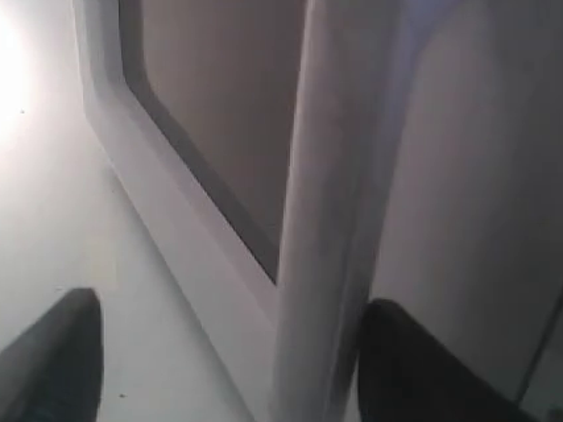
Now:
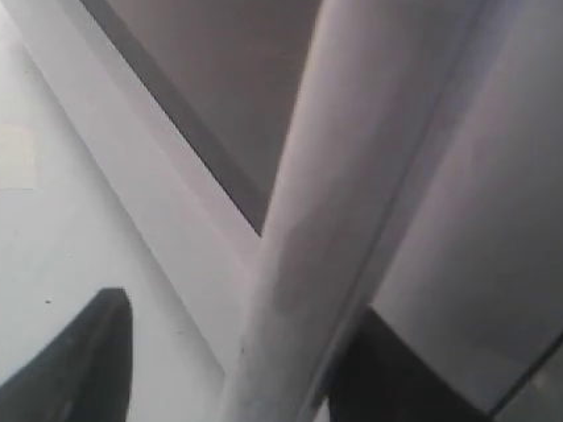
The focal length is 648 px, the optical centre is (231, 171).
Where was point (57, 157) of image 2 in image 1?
[135, 264]
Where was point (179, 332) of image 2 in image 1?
out of view
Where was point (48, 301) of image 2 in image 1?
[121, 395]
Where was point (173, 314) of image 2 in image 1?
[237, 410]
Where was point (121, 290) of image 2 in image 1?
on the gripper
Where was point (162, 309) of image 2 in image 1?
[227, 404]
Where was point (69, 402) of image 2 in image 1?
on the gripper
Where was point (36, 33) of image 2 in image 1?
[120, 155]
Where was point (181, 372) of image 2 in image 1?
out of view
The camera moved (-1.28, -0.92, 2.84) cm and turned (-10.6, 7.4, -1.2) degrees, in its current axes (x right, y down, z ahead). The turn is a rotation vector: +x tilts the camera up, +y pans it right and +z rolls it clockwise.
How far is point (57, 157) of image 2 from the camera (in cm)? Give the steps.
Same point in image 1: (135, 264)
Lens distortion: small
With the camera's turn undone = (135, 264) rotated by (10.6, -7.4, 1.2) degrees = (48, 141)
Parallax in y = 141 - 157 = -16 px
Pixels from centre = 141 - 171 = -30 px
Depth = (focal length * move down - pixels from centre * move ahead) / parallax = (648 * (-0.92) - (-30) * 2.84) / (-16) = (-596.16 - (-85.2)) / (-16) = -510.96 / (-16) = 31.9 cm
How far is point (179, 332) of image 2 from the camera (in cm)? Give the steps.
Same point in image 1: out of view, so can't triangulate
Estimated depth: about 26.5 cm
